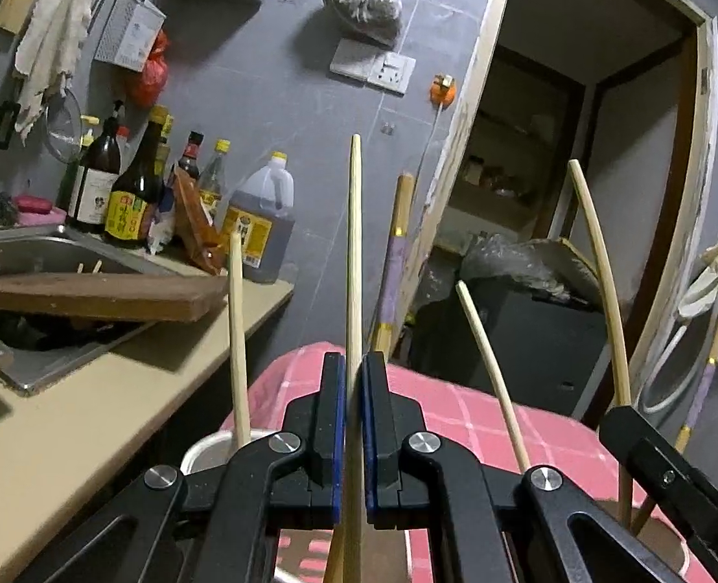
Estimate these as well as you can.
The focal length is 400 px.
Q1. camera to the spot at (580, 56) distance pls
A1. 63.1 in

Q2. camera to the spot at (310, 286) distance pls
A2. 33.3 in

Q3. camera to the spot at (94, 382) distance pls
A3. 10.6 in

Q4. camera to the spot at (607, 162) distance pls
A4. 61.2 in

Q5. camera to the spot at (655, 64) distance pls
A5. 45.8 in

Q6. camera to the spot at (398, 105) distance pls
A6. 30.3 in

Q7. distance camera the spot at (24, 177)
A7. 20.5 in

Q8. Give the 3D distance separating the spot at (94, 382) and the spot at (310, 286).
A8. 23.3 in

